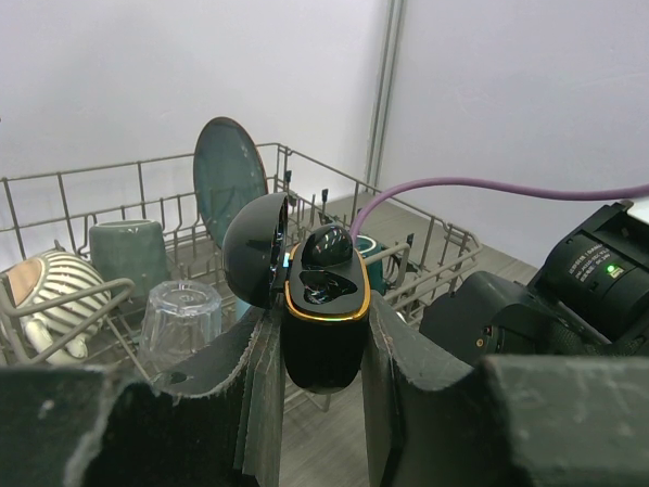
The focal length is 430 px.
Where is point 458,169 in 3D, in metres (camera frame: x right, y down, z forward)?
(0.288, -0.158, 0.907)

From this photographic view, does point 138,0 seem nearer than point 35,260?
No

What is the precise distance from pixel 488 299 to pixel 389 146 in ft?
2.777

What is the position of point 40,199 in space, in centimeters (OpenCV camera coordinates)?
(-40.0, -6.3, 60.2)

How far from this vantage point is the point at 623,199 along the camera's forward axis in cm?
27.1

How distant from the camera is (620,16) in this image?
63.8 cm

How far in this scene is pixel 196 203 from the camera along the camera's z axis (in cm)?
71.5

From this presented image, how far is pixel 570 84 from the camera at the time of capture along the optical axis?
71.0 cm

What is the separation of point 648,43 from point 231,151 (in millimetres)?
636

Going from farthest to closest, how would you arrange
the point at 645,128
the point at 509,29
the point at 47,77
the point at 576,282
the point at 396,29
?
the point at 396,29 > the point at 509,29 > the point at 645,128 > the point at 47,77 > the point at 576,282

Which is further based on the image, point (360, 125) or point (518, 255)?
point (360, 125)

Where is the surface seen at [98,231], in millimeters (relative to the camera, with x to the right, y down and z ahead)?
(-265, -14, 500)

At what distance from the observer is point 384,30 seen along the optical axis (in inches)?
36.78

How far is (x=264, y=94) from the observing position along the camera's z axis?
0.798m

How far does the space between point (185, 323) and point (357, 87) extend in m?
0.732

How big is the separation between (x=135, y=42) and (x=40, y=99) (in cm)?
15.1

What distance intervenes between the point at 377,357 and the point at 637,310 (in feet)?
0.718

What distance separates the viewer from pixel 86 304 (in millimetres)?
418

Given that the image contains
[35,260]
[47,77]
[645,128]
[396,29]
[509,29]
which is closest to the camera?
[35,260]

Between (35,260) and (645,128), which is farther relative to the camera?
(645,128)

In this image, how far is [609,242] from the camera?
0.258 metres

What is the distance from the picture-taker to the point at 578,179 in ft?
2.411

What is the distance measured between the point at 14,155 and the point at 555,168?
0.856 meters
